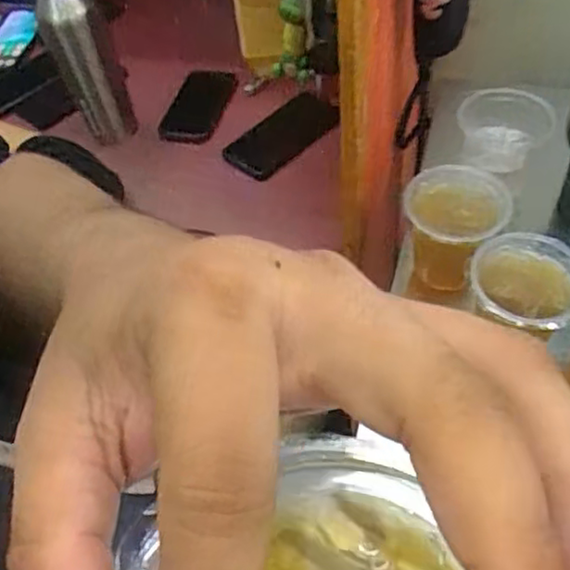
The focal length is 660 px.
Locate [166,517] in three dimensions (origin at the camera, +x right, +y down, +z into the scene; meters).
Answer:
(-0.020, 0.039, 0.110)

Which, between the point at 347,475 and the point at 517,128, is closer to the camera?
the point at 347,475

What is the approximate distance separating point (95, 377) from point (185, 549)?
0.164ft

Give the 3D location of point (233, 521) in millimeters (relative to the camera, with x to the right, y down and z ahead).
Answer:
(-9, 40, 110)

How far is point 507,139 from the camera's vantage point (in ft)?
2.187

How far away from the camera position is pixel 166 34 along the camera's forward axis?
1338mm

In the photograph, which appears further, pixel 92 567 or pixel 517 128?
pixel 517 128

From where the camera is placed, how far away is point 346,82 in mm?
541

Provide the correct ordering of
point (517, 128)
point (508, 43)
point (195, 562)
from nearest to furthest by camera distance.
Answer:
point (195, 562) → point (517, 128) → point (508, 43)

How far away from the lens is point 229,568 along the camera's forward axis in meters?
0.111

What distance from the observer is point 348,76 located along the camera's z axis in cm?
53.6

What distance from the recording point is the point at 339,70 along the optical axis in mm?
531

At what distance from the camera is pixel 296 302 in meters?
0.128

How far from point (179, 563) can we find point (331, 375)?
0.042 m

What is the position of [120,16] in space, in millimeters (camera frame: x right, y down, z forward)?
(-334, -544, 1355)

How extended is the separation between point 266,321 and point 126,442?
0.047 meters

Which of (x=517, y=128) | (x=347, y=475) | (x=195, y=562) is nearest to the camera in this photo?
(x=195, y=562)

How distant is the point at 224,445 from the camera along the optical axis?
11.3cm

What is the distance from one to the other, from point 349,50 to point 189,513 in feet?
1.517

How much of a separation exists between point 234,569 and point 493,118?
25.07 inches

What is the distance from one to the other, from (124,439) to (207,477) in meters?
0.043

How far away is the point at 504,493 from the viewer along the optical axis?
3.82 inches
